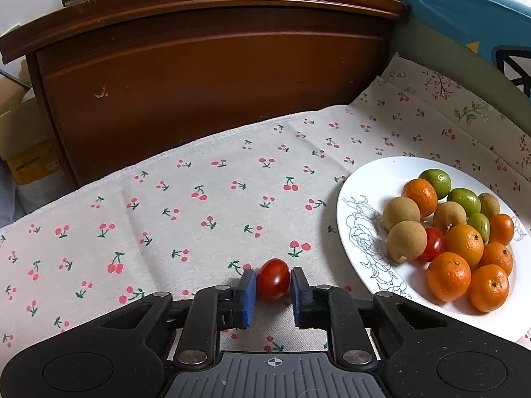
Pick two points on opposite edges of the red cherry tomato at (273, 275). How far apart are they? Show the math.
Actual size ≈ 2.4 cm
Opposite edges: (273, 258), (273, 300)
Size in pixels = 300 - 258 = 42 px
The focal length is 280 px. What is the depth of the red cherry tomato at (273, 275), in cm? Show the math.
Distance from the camera = focal length × actual size / size in pixels = 280 × 2.4 / 42 = 16.0 cm
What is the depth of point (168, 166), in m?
0.25
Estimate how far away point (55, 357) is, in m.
0.05
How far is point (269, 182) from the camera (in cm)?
24.1
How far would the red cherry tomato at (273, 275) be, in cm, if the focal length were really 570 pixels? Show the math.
Distance from the camera = focal length × actual size / size in pixels = 570 × 2.4 / 42 = 32.6 cm
